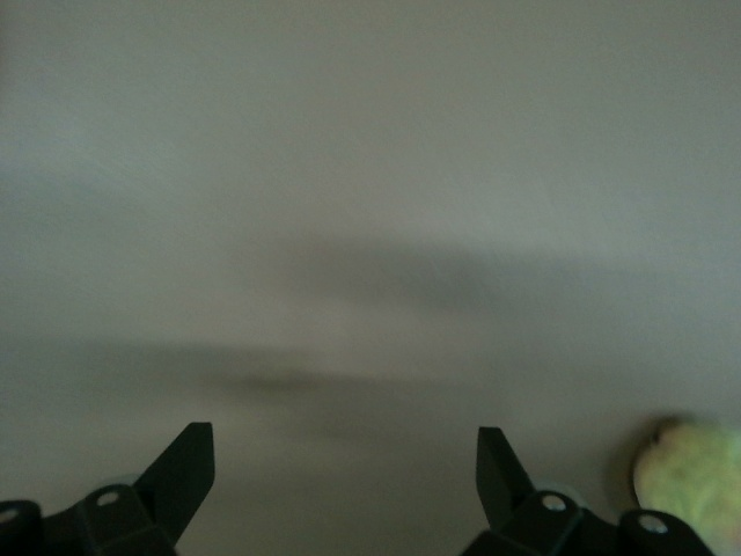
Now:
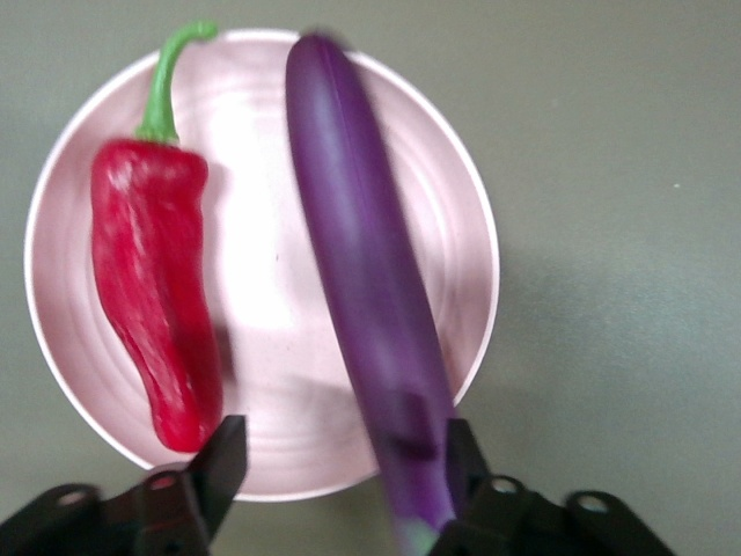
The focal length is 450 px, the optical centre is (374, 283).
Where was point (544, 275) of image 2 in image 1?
out of view
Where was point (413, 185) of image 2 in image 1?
out of view
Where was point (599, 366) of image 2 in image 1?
[139, 85]
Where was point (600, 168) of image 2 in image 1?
out of view
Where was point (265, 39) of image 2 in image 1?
out of view
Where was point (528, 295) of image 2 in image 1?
out of view
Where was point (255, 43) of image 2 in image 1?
out of view
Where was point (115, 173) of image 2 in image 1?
out of view
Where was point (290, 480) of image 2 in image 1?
out of view
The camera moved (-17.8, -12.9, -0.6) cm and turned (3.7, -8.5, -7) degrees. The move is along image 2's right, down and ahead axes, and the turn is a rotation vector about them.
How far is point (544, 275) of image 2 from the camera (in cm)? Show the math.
Match in image 1: out of view, so can't triangulate
Estimated depth ≈ 22.1 cm
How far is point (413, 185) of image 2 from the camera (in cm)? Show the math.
Match in image 1: out of view, so can't triangulate
Estimated depth ≈ 20.2 cm
